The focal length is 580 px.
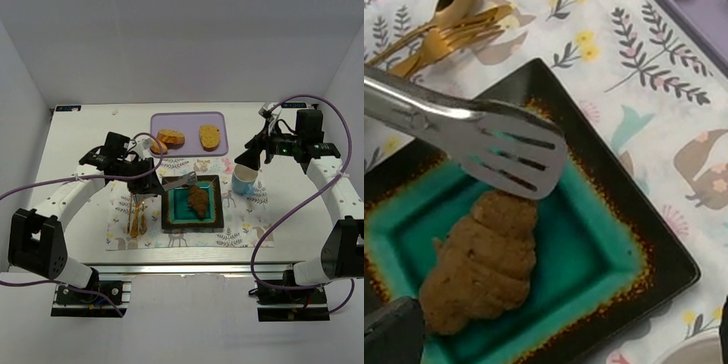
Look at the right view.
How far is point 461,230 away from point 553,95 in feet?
0.409

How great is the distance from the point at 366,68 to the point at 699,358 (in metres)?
0.217

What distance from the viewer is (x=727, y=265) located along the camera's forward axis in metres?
0.351

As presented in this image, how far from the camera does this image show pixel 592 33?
457 mm

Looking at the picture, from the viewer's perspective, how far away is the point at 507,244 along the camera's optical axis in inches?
13.74

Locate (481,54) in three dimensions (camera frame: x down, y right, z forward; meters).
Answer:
(-0.101, -0.050, 0.484)

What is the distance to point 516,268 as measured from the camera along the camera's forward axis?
348mm

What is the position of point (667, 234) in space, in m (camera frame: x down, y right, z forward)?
(0.032, 0.075, 0.352)

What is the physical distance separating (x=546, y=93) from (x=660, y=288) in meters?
0.167

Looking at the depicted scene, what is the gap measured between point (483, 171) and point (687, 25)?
207mm

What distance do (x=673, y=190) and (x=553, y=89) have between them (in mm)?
114

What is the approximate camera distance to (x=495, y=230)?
350 millimetres

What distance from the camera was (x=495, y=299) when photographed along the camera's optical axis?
1.145 ft

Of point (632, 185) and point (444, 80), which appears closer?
point (632, 185)

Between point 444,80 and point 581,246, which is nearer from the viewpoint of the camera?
point 581,246

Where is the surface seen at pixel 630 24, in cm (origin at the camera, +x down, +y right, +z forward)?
(-11.7, 6.5, 44.9)

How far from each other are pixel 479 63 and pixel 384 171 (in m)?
0.115

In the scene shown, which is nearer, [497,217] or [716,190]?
[497,217]

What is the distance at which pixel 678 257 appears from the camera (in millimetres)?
344

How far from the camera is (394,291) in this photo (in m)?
0.407

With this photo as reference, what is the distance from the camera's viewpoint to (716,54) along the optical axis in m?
0.409

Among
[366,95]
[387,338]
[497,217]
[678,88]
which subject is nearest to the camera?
[387,338]

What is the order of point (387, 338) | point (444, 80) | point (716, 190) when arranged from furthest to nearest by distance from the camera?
point (444, 80), point (716, 190), point (387, 338)
